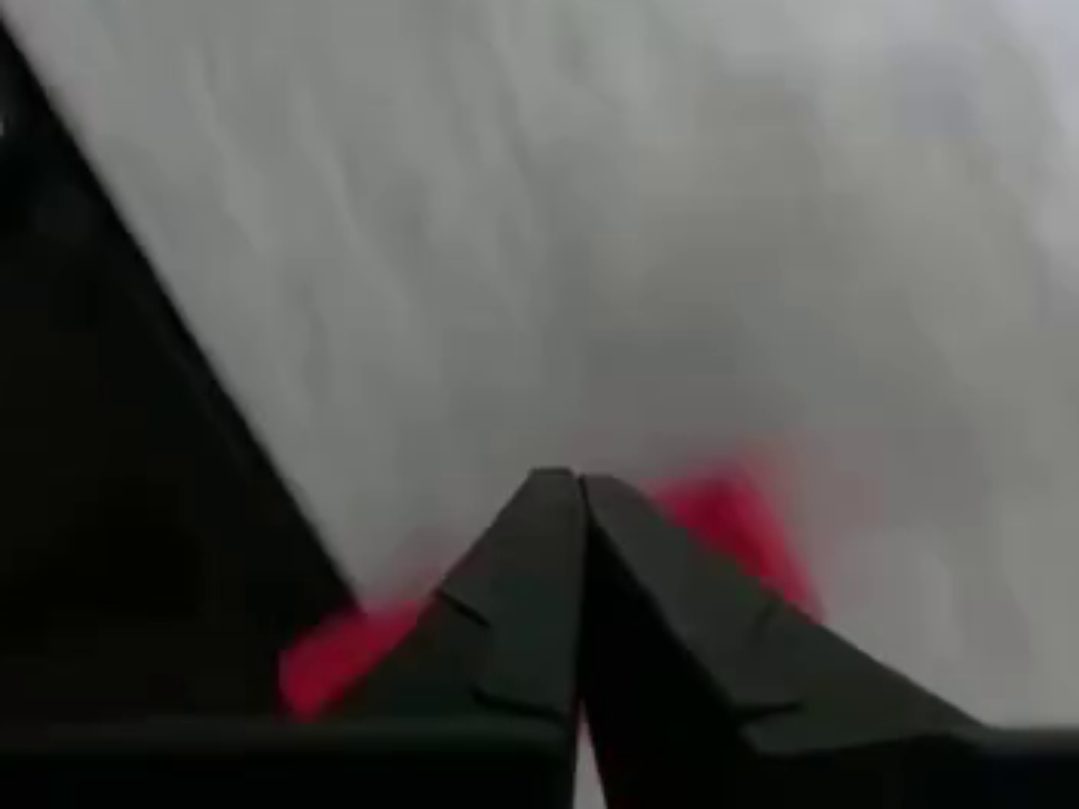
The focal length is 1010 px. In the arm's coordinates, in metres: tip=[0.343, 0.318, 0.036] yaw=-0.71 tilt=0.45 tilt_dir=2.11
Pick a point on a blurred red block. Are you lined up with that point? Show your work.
Blurred red block: at (755, 528)
Going straight down, the gripper lands at: (669, 434)
Offset right in the picture ~ 0.012 m
Offset up in the picture ~ -0.012 m
Picture right, in the arm's axes = (cos(yaw), sin(yaw)) = (cos(-0.71), sin(-0.71)) = (0.758, -0.652)
Picture up, in the arm's axes = (-sin(yaw), cos(yaw)) = (0.652, 0.758)
Move = offset right * picture right + offset up * picture up = 0.012 * (0.758, -0.652) + (-0.012) * (0.652, 0.758) = (0.001, -0.017) m
New position = tip + move = (0.343, 0.318) + (0.001, -0.017) = (0.344, 0.301) m
Distance to move = sqrt(0.001**2 + (-0.017)**2) = 0.017 m
Lined up (within 0.02 m)? 0.017 < 0.02, so yes
